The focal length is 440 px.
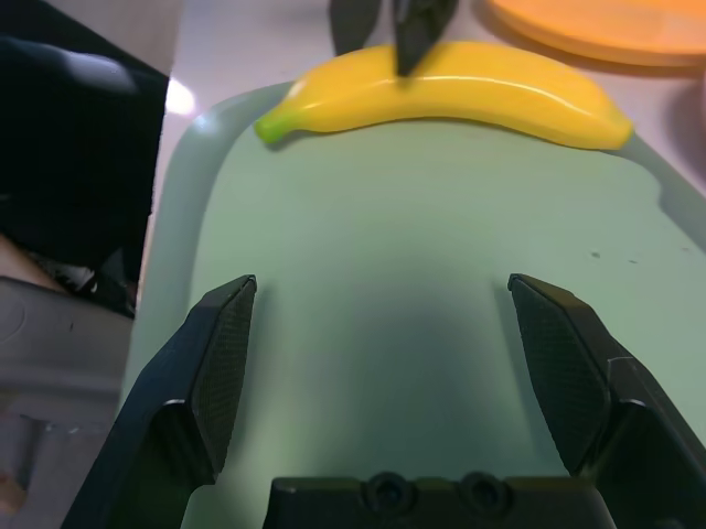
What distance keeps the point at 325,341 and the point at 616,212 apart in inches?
4.99

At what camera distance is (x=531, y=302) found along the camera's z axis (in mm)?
112

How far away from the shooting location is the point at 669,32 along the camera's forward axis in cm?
27.0

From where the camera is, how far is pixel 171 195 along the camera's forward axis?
0.613ft

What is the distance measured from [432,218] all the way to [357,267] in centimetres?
4.0

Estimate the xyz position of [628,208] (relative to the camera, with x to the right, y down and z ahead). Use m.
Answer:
(0.112, -0.022, 0.170)

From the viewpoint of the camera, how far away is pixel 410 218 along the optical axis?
173 millimetres

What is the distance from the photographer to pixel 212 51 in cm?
28.2

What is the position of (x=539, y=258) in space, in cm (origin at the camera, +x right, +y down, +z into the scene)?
(6.8, -0.2, 15.3)

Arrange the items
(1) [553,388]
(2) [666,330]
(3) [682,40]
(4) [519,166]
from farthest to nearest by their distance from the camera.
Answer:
(3) [682,40]
(4) [519,166]
(2) [666,330]
(1) [553,388]

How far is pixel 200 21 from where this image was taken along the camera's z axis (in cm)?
31.4

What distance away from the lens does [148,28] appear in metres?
1.124

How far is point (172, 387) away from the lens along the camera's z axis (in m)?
0.078

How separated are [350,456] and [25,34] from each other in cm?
59.8

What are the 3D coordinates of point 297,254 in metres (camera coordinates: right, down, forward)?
(-0.019, -0.004, 0.165)

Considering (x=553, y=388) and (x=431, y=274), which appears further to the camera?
(x=431, y=274)

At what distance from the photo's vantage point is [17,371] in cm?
36.7

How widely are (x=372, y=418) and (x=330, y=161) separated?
122 millimetres

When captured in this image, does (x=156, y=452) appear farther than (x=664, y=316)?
No

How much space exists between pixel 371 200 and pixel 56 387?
364 millimetres

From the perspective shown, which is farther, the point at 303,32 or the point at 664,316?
the point at 303,32

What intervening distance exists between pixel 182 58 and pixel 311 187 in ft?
0.523

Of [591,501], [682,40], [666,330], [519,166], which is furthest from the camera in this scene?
[682,40]
